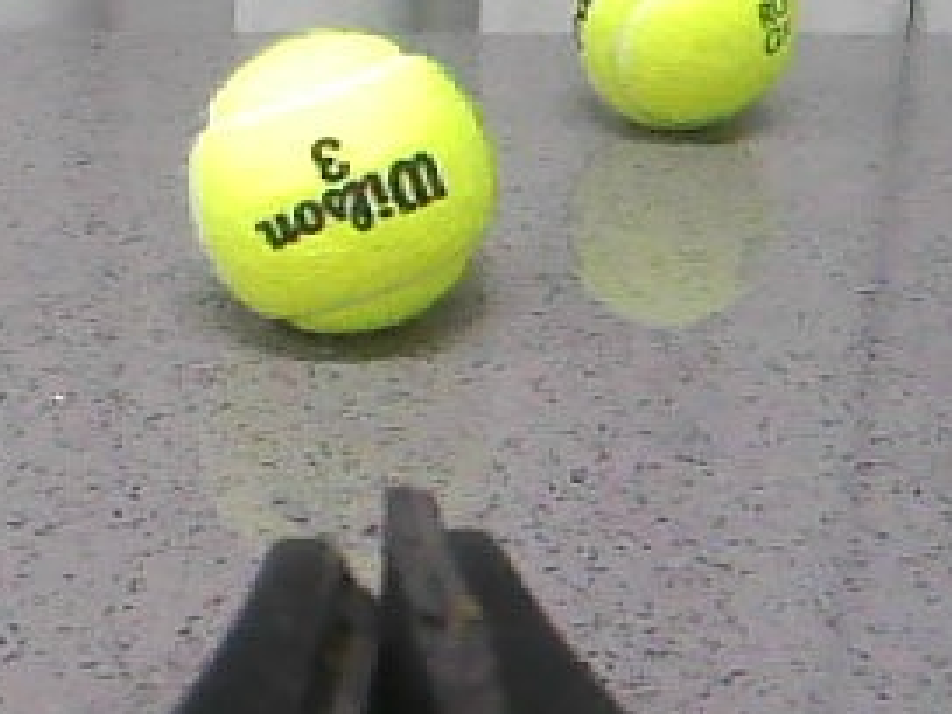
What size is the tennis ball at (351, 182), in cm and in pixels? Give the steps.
Actual size ≈ 7.0 cm
Endpoints: (190, 182), (495, 182)
Apparent size = 495 − 190 = 305 px
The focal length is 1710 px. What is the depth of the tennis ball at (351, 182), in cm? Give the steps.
Distance = focal length × actual size / apparent size = 1710 × 7.0 / 305 = 39.2 cm
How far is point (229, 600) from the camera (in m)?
0.304
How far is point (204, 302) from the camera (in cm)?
42.7
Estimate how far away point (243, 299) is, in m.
0.400
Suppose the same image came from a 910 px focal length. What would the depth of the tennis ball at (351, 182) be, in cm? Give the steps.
Distance = focal length × actual size / apparent size = 910 × 7.0 / 305 = 20.9 cm
